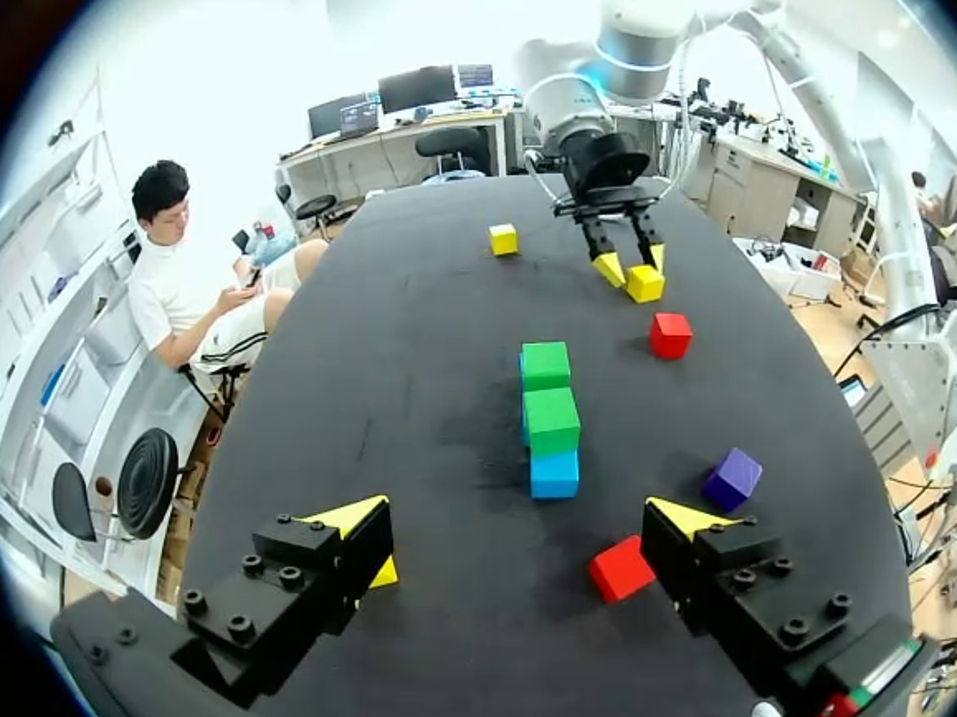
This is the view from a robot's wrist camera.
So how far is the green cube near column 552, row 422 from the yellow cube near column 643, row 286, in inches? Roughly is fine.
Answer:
9 in
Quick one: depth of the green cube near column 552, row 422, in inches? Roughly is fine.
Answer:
8 in
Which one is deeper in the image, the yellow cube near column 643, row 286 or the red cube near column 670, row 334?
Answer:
The yellow cube
